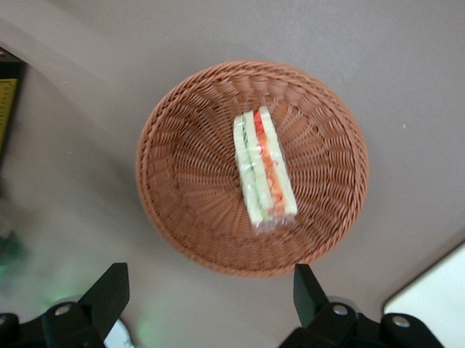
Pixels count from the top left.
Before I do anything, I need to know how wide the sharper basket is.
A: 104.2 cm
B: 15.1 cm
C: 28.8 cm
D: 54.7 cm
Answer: C
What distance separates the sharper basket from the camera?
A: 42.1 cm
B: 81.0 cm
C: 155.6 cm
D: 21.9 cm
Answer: A
